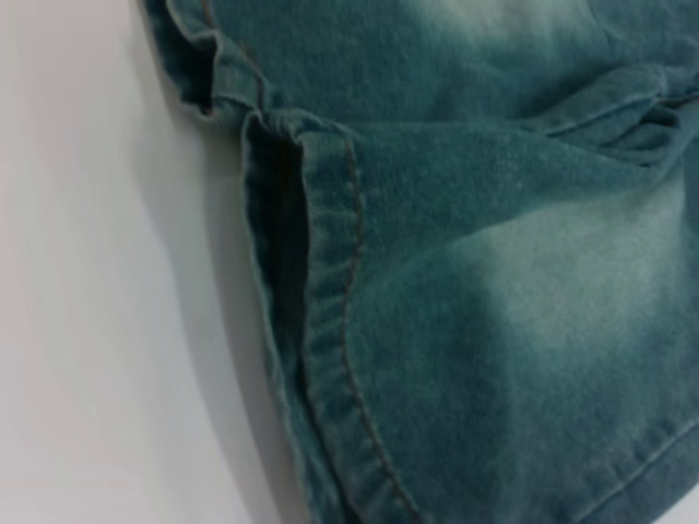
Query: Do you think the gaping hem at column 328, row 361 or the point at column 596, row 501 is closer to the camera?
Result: The gaping hem at column 328, row 361 is closer.
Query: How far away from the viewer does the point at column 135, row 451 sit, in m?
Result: 0.164 m, roughly.
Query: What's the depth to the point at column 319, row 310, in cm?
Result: Maybe 19.6 cm.
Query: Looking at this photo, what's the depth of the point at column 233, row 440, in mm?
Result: Around 180 mm.
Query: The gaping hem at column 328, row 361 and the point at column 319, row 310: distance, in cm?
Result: roughly 1.6 cm
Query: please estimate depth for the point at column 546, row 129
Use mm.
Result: I'd estimate 275 mm.
